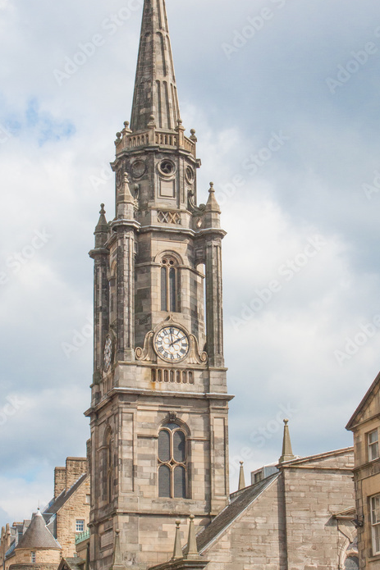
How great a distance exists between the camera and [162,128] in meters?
61.1

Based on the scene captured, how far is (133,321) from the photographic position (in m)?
56.1

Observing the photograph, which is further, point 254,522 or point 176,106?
point 176,106

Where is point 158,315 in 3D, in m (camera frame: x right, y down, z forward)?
(-1.62, 1.58, 57.06)

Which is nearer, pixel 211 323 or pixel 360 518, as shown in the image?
pixel 360 518

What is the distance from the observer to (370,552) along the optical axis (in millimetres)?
35380

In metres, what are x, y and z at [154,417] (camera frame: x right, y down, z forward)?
(-1.77, 6.65, 54.87)

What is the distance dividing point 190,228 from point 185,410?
1030 cm

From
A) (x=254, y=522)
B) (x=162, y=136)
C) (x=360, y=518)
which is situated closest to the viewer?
(x=360, y=518)

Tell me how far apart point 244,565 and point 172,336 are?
1322 cm

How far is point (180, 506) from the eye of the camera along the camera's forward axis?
53836 mm

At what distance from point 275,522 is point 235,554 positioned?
96.7 inches

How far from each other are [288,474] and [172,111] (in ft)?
74.0

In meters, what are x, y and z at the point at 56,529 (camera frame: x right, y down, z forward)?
(-9.47, 17.31, 77.32)

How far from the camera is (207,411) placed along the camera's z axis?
55.8 meters

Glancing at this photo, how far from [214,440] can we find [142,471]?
4103 millimetres

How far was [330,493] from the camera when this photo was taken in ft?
166

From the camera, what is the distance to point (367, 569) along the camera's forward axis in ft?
116

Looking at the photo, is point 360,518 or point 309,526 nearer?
point 360,518

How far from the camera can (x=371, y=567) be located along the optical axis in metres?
35.1

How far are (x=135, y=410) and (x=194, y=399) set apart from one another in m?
3.20

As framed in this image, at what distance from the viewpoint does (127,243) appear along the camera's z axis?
57.3 meters

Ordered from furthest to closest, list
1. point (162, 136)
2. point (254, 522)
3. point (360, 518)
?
point (162, 136) → point (254, 522) → point (360, 518)
